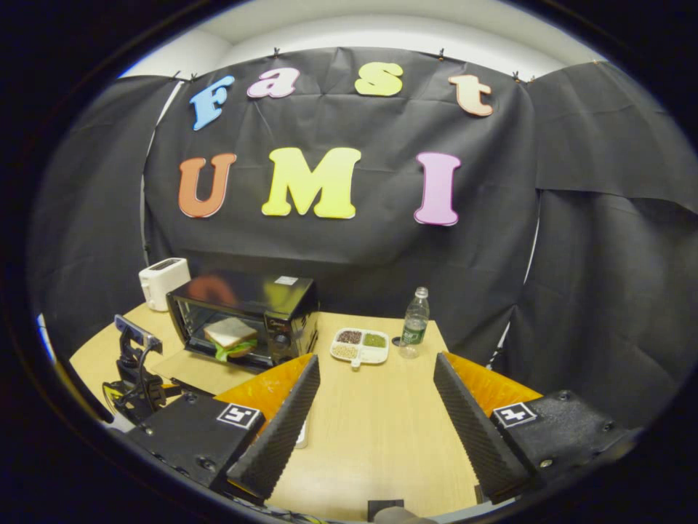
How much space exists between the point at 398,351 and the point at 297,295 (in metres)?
0.325

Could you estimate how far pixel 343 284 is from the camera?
789 mm

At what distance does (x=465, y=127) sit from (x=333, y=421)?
101.0 centimetres

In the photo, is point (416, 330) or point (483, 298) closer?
point (416, 330)

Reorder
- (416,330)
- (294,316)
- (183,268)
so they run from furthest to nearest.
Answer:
(183,268)
(416,330)
(294,316)

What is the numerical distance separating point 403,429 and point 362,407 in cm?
10.2

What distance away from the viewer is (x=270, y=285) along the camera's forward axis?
1.828ft

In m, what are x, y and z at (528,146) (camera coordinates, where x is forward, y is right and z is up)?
(0.570, 0.646, 0.499)

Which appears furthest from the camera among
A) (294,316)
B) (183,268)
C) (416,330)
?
(183,268)

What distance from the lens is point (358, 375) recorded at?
0.500 metres

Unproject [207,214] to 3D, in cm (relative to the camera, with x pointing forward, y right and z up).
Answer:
(75.9, -54.4, 20.5)

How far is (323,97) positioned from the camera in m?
0.649

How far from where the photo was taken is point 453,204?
2.221 ft

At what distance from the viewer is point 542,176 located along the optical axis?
1.860ft

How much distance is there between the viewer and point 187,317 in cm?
49.0

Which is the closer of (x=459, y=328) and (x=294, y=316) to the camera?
(x=294, y=316)

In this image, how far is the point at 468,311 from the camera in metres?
0.763

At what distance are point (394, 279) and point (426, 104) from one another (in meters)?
0.719

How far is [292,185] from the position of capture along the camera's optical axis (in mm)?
735

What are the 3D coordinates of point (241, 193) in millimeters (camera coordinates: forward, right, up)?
(744, -392, 277)

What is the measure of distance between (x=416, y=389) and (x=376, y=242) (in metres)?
0.499

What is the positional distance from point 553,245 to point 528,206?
185 millimetres

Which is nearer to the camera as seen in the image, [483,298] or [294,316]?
[294,316]
